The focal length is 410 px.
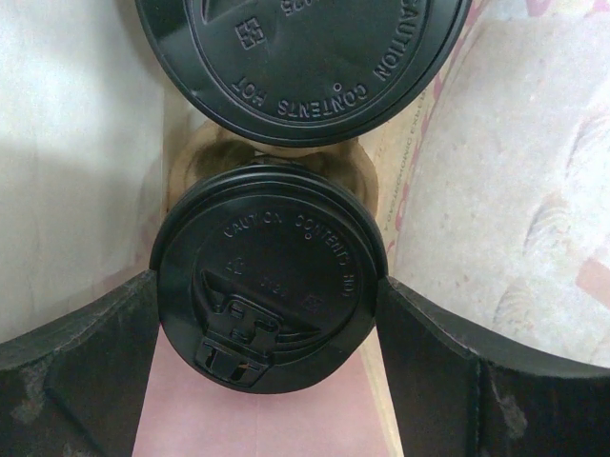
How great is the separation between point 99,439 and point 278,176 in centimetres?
8.6

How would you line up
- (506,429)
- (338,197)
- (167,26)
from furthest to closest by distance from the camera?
(338,197)
(167,26)
(506,429)

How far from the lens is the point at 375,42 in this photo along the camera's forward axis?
0.370 ft

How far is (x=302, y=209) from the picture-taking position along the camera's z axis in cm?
13.1

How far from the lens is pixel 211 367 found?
0.145 metres

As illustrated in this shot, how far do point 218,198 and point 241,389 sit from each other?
0.234 ft

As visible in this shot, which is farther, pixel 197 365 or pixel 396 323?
pixel 197 365

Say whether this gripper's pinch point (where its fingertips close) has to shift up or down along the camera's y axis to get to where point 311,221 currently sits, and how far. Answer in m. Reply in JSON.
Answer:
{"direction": "up", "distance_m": 0.022}

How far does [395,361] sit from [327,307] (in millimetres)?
29

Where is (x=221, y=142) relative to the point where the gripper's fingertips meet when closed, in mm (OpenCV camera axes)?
(-20, -54, 14)

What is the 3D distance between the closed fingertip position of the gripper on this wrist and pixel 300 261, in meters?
0.019

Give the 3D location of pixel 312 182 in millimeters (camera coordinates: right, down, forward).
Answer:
(2, -15, 131)

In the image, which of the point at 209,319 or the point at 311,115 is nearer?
the point at 311,115

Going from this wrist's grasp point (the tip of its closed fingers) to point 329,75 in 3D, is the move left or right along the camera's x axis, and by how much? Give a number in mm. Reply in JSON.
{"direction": "right", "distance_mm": 20}

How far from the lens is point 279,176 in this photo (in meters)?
0.130

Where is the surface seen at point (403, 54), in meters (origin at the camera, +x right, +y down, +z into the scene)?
(0.027, -0.047, 0.114)

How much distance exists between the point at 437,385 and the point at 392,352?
0.034 metres

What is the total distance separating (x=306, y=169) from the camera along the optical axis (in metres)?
0.134

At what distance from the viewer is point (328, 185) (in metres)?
0.132

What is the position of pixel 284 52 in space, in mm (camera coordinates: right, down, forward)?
(-6, -49, 114)

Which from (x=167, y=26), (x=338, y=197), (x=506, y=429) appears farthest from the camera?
(x=338, y=197)

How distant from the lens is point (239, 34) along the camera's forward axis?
0.369 ft

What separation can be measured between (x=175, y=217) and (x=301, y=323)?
0.056 m

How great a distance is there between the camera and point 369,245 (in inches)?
5.37

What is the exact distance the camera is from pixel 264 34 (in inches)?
4.43

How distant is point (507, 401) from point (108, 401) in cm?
8.6

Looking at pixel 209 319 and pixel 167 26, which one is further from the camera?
pixel 209 319
